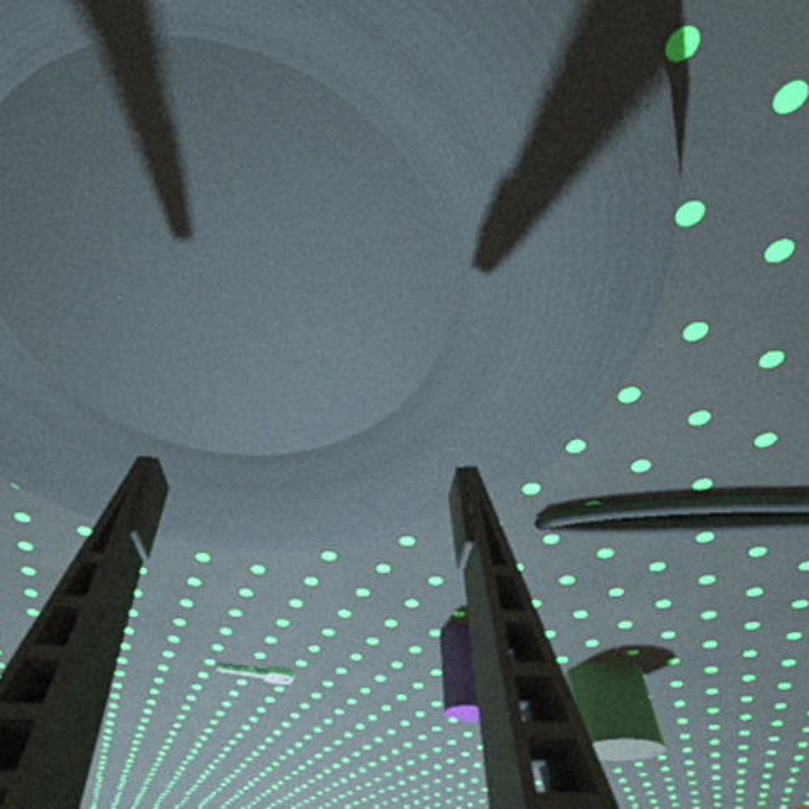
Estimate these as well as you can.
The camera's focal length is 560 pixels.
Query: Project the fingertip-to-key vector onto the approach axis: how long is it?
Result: 4.6 centimetres
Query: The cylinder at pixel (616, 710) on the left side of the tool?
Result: no
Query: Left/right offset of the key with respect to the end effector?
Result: left by 4.4 centimetres
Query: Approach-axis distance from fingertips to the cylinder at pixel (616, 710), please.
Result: 1.6 centimetres
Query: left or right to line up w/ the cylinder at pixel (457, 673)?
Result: right
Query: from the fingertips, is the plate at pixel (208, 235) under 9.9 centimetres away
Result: yes
